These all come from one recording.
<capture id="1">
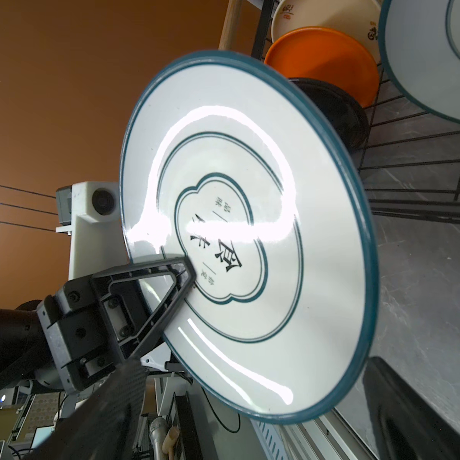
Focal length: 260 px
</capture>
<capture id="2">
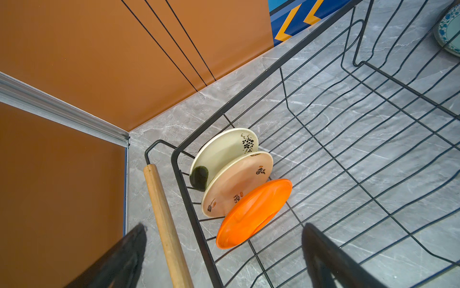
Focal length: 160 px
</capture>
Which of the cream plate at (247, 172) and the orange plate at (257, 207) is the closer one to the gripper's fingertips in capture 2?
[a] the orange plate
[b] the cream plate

[a]

